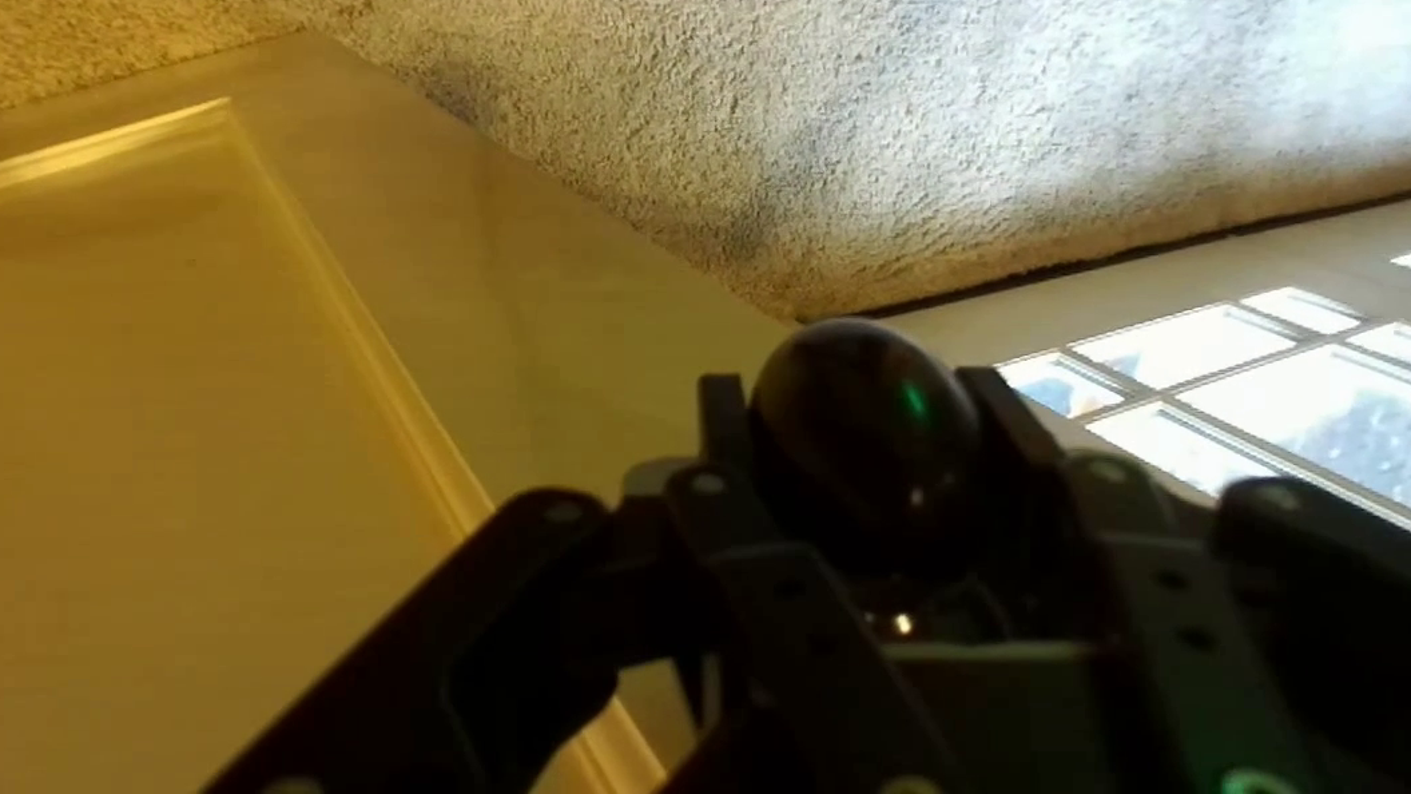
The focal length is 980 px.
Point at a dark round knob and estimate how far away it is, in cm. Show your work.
Location: (865, 424)
Endpoints: (865, 321), (865, 570)
Apparent size = 570 - 321 = 249 px
Physical size ≈ 3.9 cm
Distance from the camera = focal length * physical size / apparent size = 980 * 3.9 / 249 = 15.3 cm
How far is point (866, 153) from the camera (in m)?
1.303
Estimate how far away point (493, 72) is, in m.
1.051
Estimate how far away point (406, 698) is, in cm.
8.9
